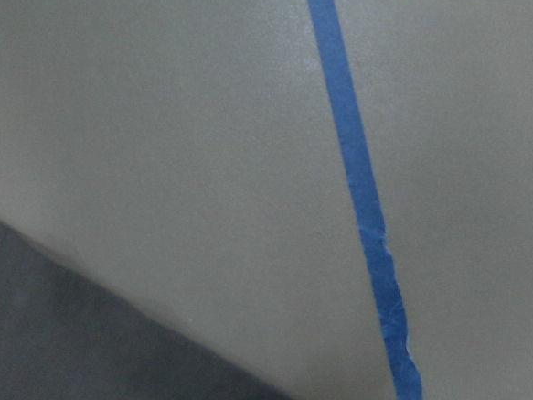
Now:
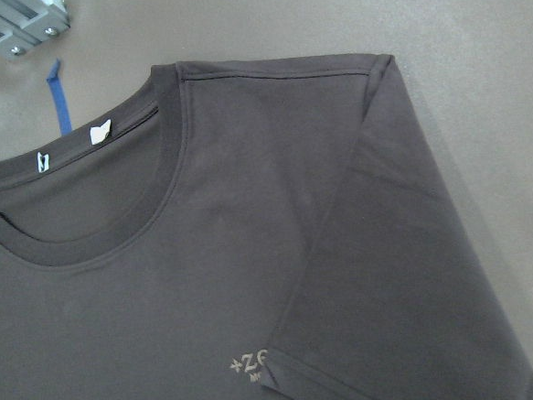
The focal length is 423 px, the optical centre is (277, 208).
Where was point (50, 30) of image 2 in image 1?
out of view
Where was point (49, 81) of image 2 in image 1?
out of view
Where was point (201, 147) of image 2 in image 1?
out of view
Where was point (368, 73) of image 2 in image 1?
out of view
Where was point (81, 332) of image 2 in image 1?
out of view
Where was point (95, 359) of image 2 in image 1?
out of view
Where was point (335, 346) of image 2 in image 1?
out of view
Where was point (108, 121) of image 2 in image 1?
out of view
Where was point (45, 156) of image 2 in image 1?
out of view
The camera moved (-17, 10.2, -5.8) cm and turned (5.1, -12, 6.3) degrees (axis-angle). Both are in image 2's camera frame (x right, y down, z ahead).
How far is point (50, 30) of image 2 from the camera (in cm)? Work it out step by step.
Same point in image 1: out of view, so can't triangulate
Depth by eye ≈ 31.7 cm
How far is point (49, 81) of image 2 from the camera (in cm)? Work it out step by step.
Same point in image 1: out of view, so can't triangulate
Depth by eye ≈ 32.6 cm
